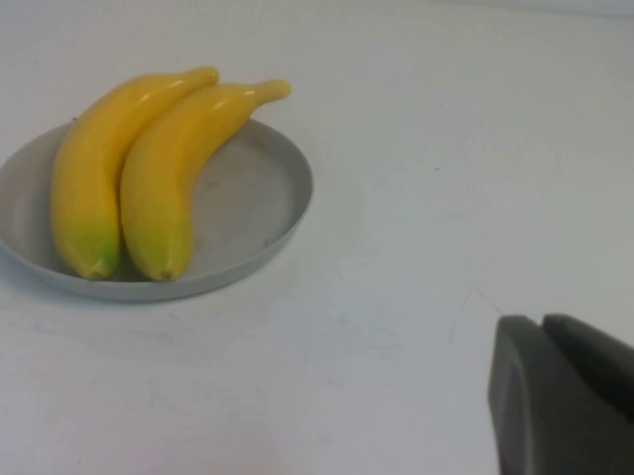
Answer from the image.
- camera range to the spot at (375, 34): 23.5 in
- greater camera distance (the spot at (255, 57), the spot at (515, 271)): the spot at (255, 57)
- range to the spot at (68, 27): 21.3 in
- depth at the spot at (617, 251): 14.4 in
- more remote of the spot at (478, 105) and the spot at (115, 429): the spot at (478, 105)
